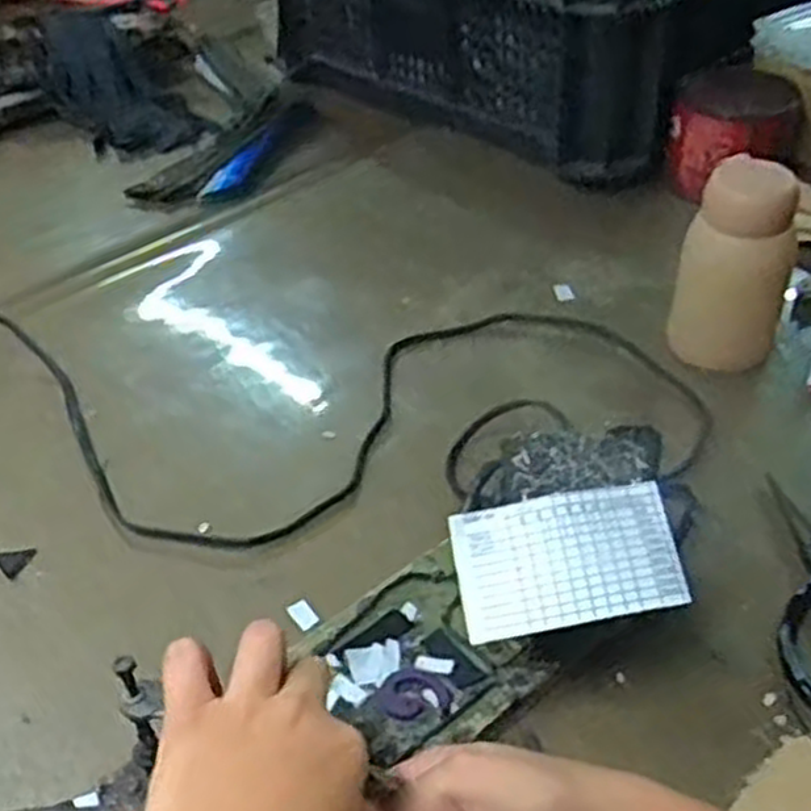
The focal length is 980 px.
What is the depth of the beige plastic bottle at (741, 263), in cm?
67.8
